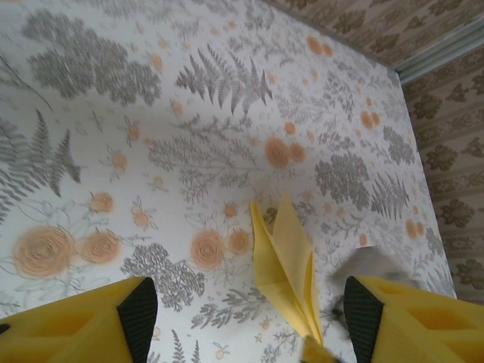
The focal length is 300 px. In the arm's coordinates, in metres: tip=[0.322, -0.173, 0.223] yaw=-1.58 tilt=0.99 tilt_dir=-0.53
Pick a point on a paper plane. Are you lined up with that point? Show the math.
Paper plane: at (288, 265)
Where the gripper would land if lowered vertically: (106, 292)
Gap right in the image: about 0.194 m
Gap up in the image: about 0.029 m
Image right, in the arm's axes = (cos(yaw), sin(yaw)) = (cos(-1.58), sin(-1.58)) = (-0.009, -1.000)
Image up, in the arm's axes = (-sin(yaw), cos(yaw)) = (1.000, -0.009)
Move = gap right * image right + gap up * image up = 0.194 * (-0.009, -1.000) + 0.029 * (1.000, -0.009) = (0.027, -0.194) m
Goal = tip + move = (0.322, -0.173) + (0.027, -0.194) = (0.349, -0.367) m
Length of the move = sqrt(0.027^2 + (-0.194)^2) = 0.196 m
Lined up (within 0.02 m)? 0.196 >= 0.02, so no
